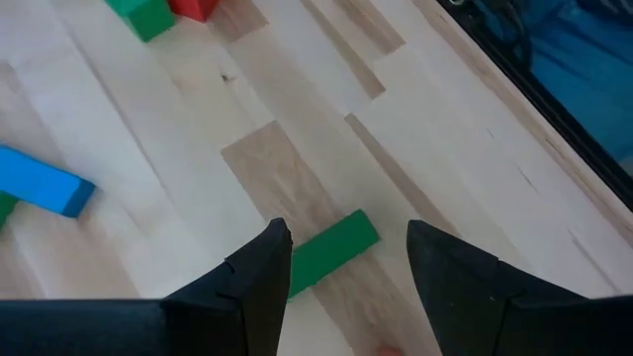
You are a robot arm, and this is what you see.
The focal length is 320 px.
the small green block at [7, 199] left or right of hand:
Left.
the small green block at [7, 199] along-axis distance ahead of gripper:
79 mm.
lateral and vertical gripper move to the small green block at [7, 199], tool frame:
Left: 199 mm and down: 20 mm.
